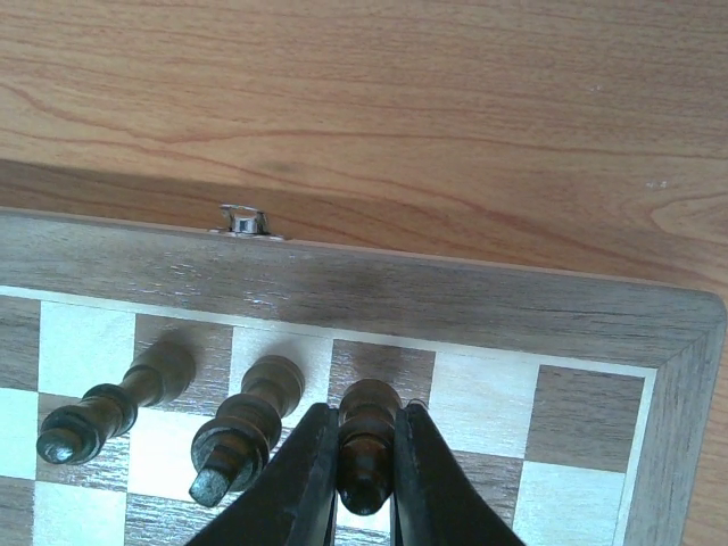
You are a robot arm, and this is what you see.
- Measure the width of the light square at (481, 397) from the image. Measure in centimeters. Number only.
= 3
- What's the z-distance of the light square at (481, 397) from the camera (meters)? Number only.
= 0.13
